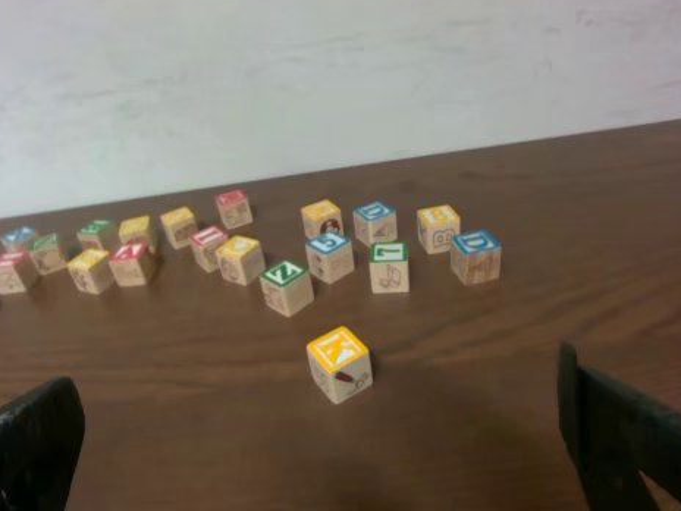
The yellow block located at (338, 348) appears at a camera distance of thirty centimetres.
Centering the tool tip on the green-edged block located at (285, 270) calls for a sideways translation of two centimetres to the left.
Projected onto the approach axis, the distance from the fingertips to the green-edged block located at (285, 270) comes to twenty-seven centimetres.
